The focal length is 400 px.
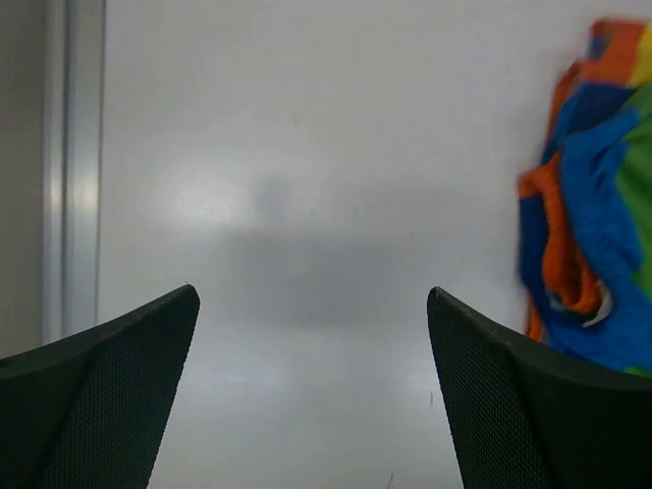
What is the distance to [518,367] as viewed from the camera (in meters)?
0.08

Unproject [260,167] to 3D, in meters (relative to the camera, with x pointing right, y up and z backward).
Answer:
(-0.057, 0.070, -0.346)

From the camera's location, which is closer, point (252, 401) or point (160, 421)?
point (160, 421)

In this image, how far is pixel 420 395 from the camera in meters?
0.38

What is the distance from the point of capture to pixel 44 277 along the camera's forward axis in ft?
1.10

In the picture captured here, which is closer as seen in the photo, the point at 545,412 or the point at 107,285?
the point at 545,412

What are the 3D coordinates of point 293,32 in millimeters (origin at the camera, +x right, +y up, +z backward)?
(-28, 185, -341)

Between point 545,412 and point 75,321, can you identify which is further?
point 75,321

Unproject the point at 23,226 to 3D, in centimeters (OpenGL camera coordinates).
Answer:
(-24.0, 1.7, -31.5)

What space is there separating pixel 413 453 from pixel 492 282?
0.18 metres

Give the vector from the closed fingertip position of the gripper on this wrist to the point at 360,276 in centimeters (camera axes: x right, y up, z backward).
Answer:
(3.7, -0.9, -21.5)

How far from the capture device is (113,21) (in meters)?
0.32

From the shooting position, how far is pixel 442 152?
36.7cm

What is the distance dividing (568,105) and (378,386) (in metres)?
0.31

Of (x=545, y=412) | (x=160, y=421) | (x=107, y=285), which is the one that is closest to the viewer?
(x=545, y=412)

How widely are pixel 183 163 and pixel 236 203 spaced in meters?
0.06

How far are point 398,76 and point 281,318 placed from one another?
24.0cm

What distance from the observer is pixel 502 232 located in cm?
38.1

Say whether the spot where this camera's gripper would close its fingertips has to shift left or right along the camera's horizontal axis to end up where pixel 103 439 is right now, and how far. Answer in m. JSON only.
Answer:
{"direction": "left", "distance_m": 0.043}

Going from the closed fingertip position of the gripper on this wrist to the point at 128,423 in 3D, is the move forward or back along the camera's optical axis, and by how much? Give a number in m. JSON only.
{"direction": "back", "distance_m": 0.051}

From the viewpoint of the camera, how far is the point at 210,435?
1.176ft

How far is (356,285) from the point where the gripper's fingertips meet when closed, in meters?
0.22

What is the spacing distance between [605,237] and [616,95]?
12.5 centimetres

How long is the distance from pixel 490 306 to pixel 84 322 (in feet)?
1.21

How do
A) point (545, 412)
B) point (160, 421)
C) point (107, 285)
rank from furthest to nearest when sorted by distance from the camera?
point (107, 285)
point (160, 421)
point (545, 412)

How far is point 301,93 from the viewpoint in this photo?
0.34 m

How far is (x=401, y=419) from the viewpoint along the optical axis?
1.253 ft
